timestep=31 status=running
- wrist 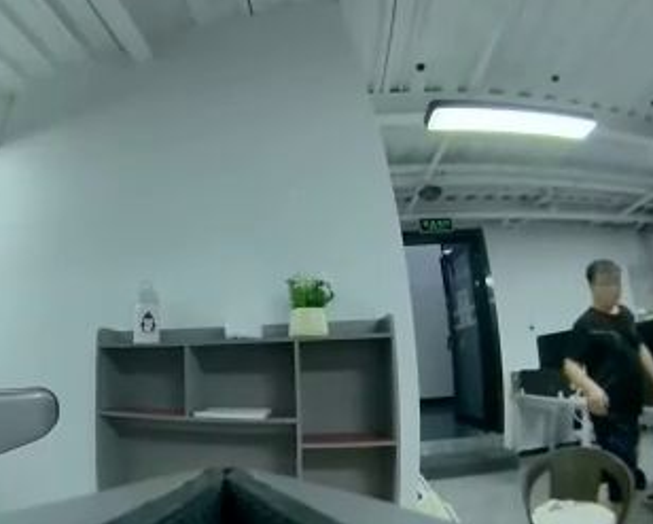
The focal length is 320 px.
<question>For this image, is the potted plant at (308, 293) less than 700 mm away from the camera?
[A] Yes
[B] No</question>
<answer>B</answer>
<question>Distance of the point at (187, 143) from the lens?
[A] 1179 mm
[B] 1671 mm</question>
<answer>A</answer>
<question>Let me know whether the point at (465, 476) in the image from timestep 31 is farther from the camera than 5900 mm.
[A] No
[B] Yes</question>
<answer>A</answer>
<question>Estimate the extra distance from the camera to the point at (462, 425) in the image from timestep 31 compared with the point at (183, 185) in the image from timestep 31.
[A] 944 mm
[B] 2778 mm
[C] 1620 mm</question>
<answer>B</answer>
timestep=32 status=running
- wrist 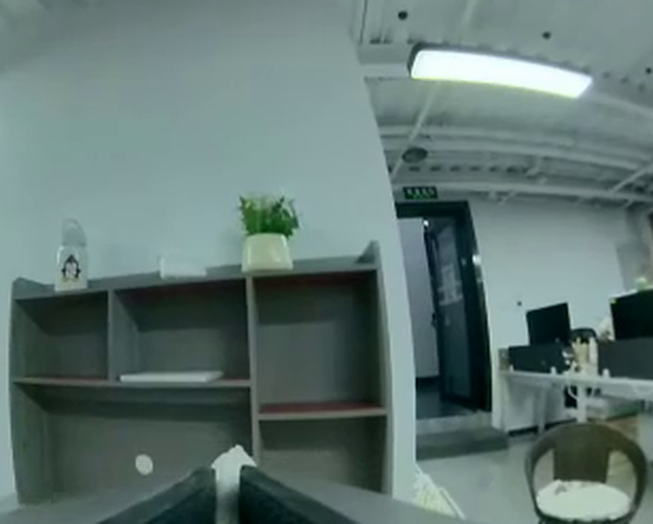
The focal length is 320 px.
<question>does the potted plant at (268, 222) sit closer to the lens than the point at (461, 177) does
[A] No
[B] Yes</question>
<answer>B</answer>
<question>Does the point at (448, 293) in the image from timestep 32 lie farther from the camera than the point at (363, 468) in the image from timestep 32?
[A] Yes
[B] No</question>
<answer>A</answer>
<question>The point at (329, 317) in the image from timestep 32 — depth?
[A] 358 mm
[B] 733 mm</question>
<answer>B</answer>
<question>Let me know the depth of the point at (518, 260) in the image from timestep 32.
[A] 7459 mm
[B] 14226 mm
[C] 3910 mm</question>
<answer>C</answer>
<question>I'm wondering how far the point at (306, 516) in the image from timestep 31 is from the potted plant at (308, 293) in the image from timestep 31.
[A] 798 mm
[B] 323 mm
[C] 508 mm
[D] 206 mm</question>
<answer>A</answer>
